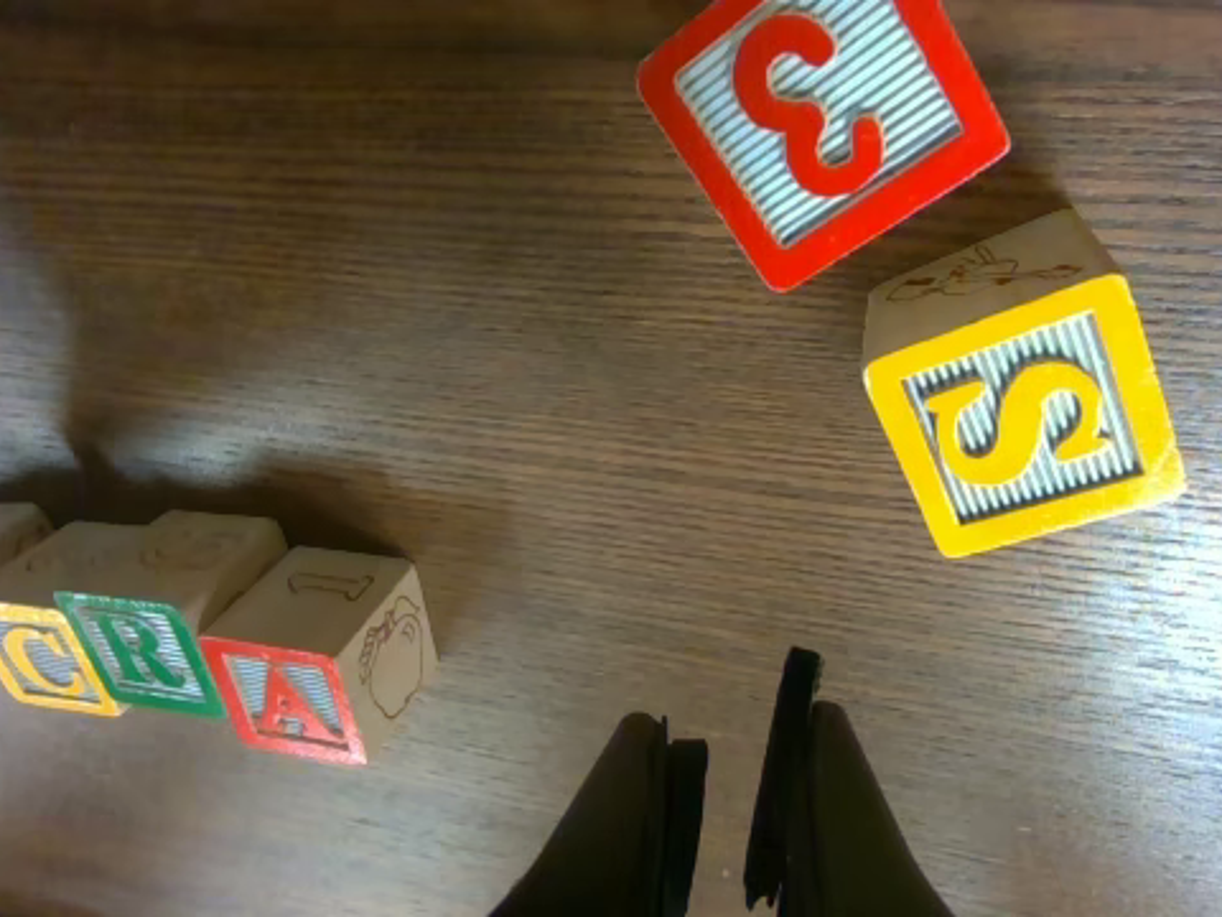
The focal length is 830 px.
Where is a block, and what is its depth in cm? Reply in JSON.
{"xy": [1009, 368], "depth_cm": 9.7}
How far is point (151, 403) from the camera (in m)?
0.171
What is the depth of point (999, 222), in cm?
11.7
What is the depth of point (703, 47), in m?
0.087
